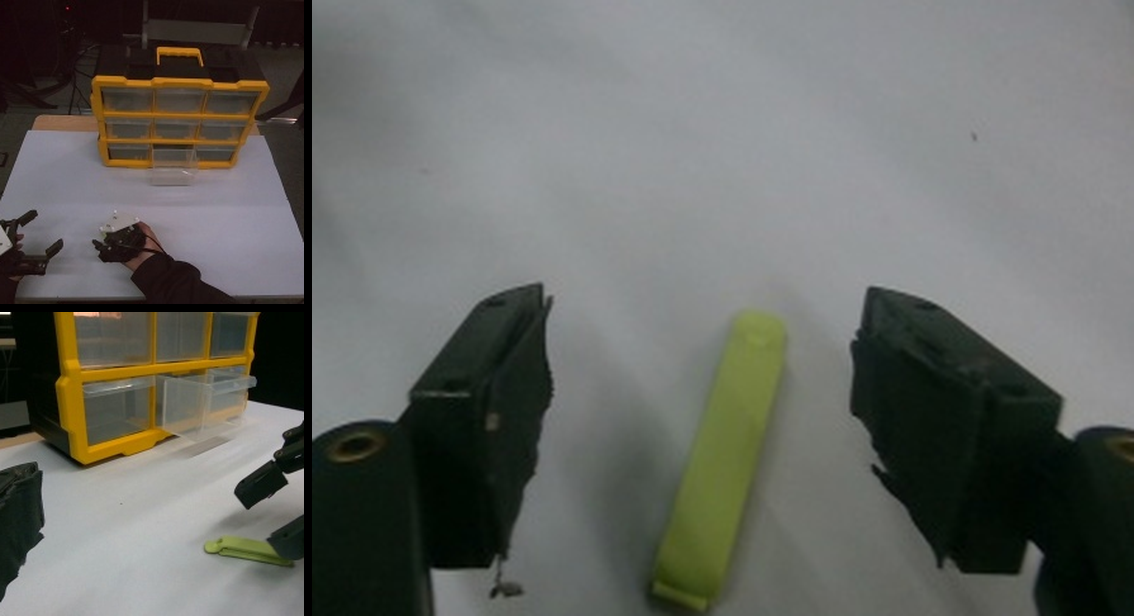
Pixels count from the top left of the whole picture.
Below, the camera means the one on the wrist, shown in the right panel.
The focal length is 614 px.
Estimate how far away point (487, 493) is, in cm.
7.2
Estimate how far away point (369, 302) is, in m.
0.154
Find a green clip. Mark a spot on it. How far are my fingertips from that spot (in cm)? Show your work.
Where the fingertips would meet: at (688, 333), depth ≈ 11.2 cm
Green clip: at (724, 459), depth ≈ 12.4 cm
Ahead = object depth − fingertip depth = 12.4 − 11.2 = 1.2 cm
Right of the fingertips ≈ 0.8 cm
Down from the fingertips ≈ 2.6 cm
Straight-line distance = √(ahead² + right² + down²) = √(1.2² + 0.8² + 2.6²) = 3.0 cm
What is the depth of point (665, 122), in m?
0.190
